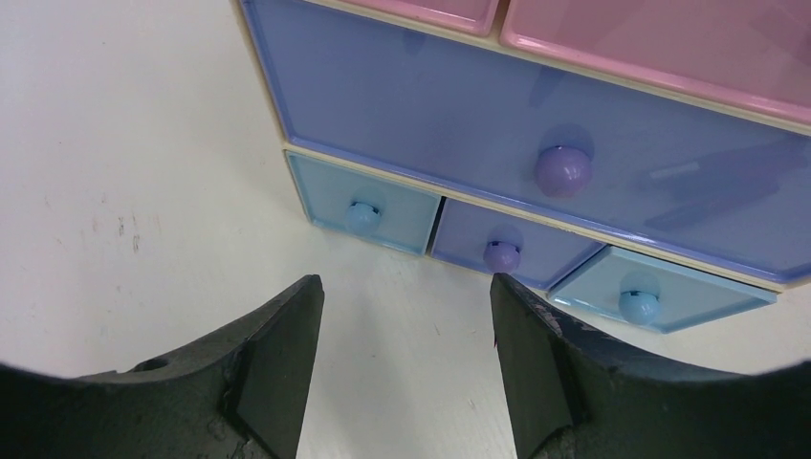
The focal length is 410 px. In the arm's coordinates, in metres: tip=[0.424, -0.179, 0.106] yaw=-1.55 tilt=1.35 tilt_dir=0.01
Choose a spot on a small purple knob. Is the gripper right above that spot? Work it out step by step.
Small purple knob: at (502, 255)
Going straight down, the gripper lands at: (400, 339)
Offset right in the picture ≈ 0.052 m
Offset up in the picture ≈ 0.034 m
Picture right, in the arm's axes = (cos(yaw), sin(yaw)) = (cos(-1.55), sin(-1.55)) = (0.021, -1.000)
Picture up, in the arm's axes = (-sin(yaw), cos(yaw)) = (1.000, 0.021)
Move = offset right × picture right + offset up × picture up = 0.052 × (0.021, -1.000) + 0.034 × (1.000, 0.021) = (0.035, -0.051) m
Goal = tip + move = (0.424, -0.179) + (0.035, -0.051) = (0.459, -0.230) m
Length of the move = √(0.035² + (-0.051)²) = 0.062 m
Lined up (within 0.02 m)? 0.062 ≥ 0.02, so no
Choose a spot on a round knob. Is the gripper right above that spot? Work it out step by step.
Round knob: at (564, 163)
Going straight down, the gripper lands at: (400, 339)
Offset right in the picture ≈ 0.054 m
Offset up in the picture ≈ 0.033 m
Picture right, in the arm's axes = (cos(yaw), sin(yaw)) = (cos(-1.55), sin(-1.55)) = (0.021, -1.000)
Picture up, in the arm's axes = (-sin(yaw), cos(yaw)) = (1.000, 0.021)
Move = offset right × picture right + offset up × picture up = 0.054 × (0.021, -1.000) + 0.033 × (1.000, 0.021) = (0.034, -0.053) m
Goal = tip + move = (0.424, -0.179) + (0.034, -0.053) = (0.458, -0.232) m
Length of the move = √(0.034² + (-0.053)²) = 0.063 m
Lined up (within 0.02 m)? 0.063 ≥ 0.02, so no
